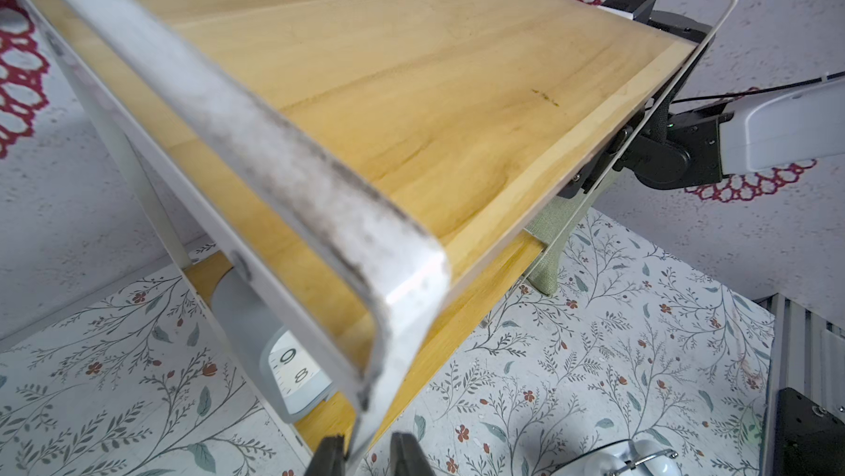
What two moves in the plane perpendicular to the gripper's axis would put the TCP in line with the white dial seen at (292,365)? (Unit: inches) Left by 1.7 inches, down by 1.0 inches.
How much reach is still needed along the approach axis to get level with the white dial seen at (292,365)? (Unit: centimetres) 6.1 centimetres.
